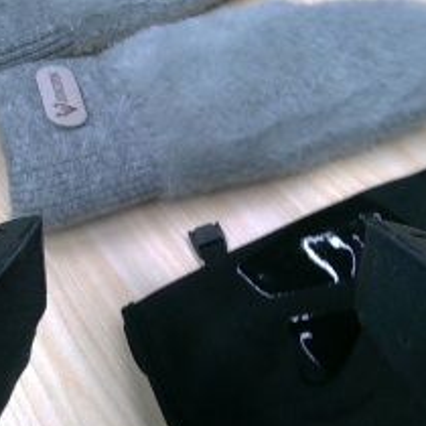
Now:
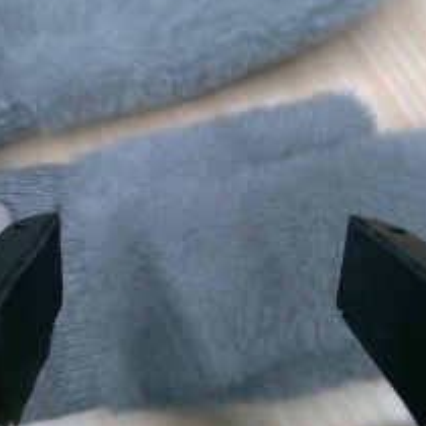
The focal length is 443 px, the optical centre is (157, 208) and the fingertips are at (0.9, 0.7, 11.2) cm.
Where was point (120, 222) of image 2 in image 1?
[148, 67]
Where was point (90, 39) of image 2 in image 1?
out of view
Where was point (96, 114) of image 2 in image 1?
[114, 30]
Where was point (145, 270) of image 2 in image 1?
[170, 88]
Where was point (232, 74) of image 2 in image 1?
out of view
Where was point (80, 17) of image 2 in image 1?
out of view
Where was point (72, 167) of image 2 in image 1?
[106, 54]
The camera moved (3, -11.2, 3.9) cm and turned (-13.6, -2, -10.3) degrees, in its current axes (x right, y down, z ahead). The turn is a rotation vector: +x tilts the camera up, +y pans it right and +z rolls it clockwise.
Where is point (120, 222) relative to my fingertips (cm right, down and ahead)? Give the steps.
In image 1: (148, 67)
Lens distortion: small
Corrected for the turn = (148, 67) rotated by (13.6, 2, 10.3) degrees = (202, -58)
Disparity in y = -58 - 222 = -280 px
Pixels from centre = -58 - 208 = -266 px
Depth = (focal length * move down - pixels from centre * move ahead) / disparity = (443 * (-11.2) - (-266) * 3.9) / (-280) = (-4961.6 - (-1037.4)) / (-280) = -3924.2 / (-280) = 14.0 cm
Right of the camera = (x - centre x) * depth / focal length = (120 - 157) * 14.0 / 443 = -1.2 cm
Down from the camera = (y - centre y) * depth / focal length = (222 - 208) * 14.0 / 443 = 0.4 cm
Offset = (right, down, depth) - fingertips = (-1.2, 0.4, 14.0) - (0.9, 0.7, 11.2) = (-2.1, -0.3, 2.8) cm
Would the fingertips close on that exact spot? no
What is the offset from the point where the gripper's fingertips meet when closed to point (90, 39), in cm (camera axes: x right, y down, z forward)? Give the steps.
In image 1: out of view, so can't triangulate
Depth: about 16.0 cm
Right of the camera = (x - centre x) * depth / focal length = (90 - 157) * 16.0 / 443 = -2.4 cm
Down from the camera = (y - centre y) * depth / focal length = (39 - 208) * 16.0 / 443 = -6.1 cm
Offset = (right, down, depth) - fingertips = (-2.4, -6.1, 16.0) - (0.9, 0.7, 11.2) = (-3.3, -6.8, 4.8) cm
Would the fingertips close on that exact spot? no
